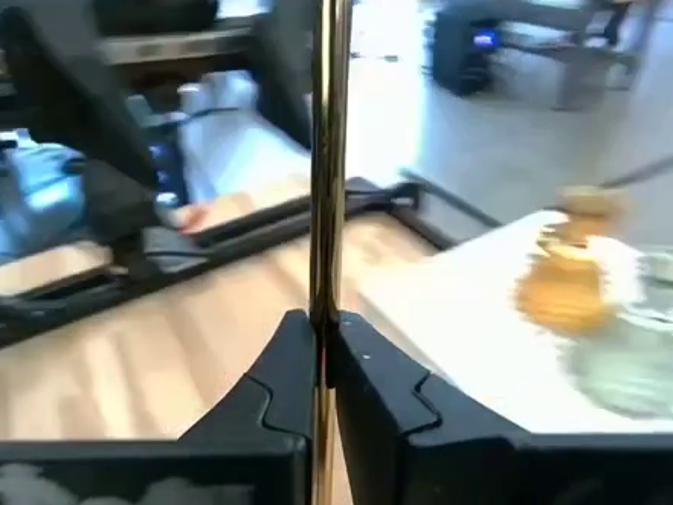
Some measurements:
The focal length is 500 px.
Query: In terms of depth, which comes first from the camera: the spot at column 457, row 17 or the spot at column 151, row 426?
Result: The spot at column 151, row 426.
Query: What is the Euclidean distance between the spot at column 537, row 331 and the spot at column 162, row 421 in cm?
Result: 34.8 cm.
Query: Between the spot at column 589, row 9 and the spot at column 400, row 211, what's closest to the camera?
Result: The spot at column 400, row 211.
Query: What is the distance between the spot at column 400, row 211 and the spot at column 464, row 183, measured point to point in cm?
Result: 186.2 cm.
